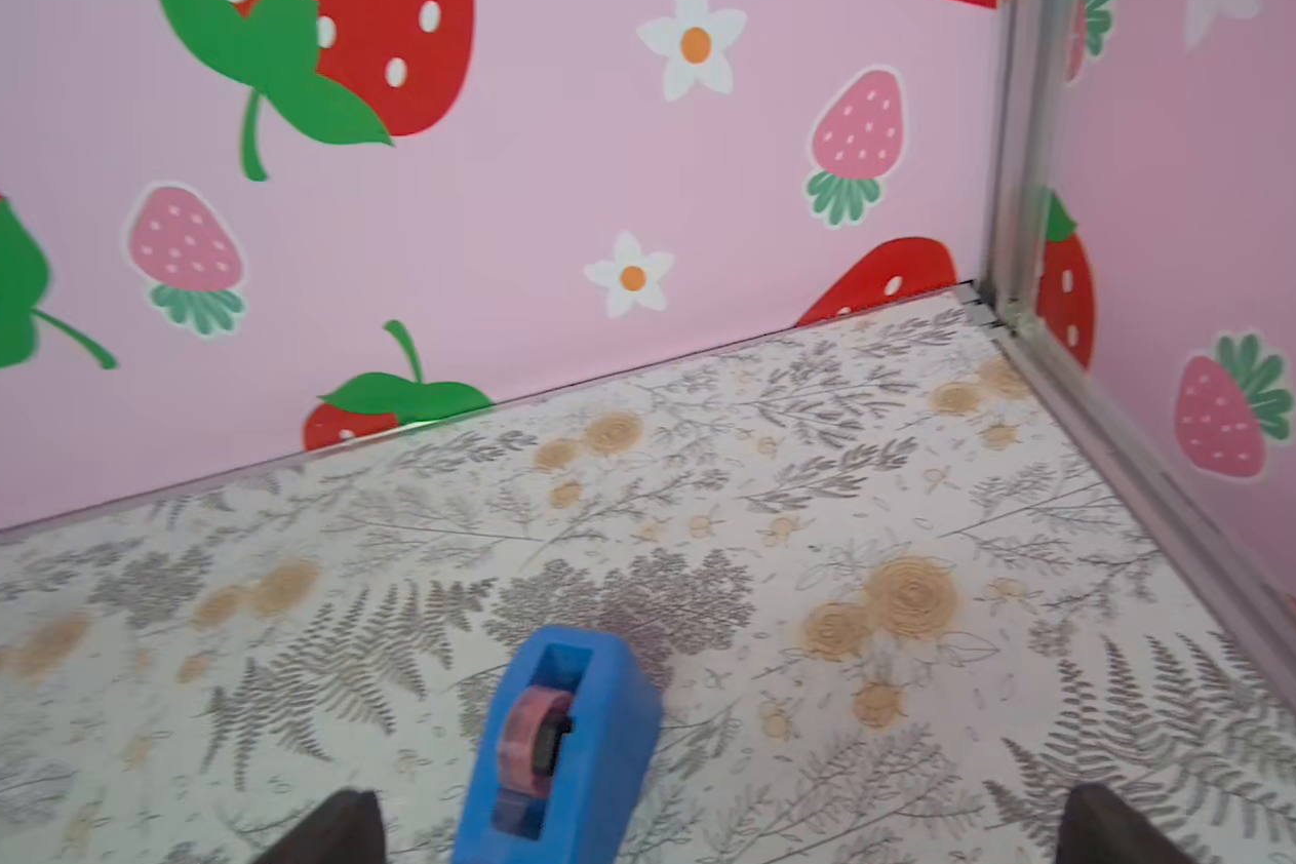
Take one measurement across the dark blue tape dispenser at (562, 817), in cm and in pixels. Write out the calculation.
Physical span ≈ 6.3 cm
Opposite edges: (469, 784), (622, 839)
Span in pixels = √((622 - 469)² + (839 - 784)²) = 163 px
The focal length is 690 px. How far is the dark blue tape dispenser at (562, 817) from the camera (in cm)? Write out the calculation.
Distance from the camera = focal length · physical span / span in pixels = 690 · 6.3 / 163 = 26.7 cm
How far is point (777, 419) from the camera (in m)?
0.45
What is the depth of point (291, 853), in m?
0.08
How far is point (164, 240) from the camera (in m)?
0.43
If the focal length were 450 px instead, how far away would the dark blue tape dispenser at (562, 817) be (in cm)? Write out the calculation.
Distance from the camera = focal length · physical span / span in pixels = 450 · 6.3 / 163 = 17.4 cm
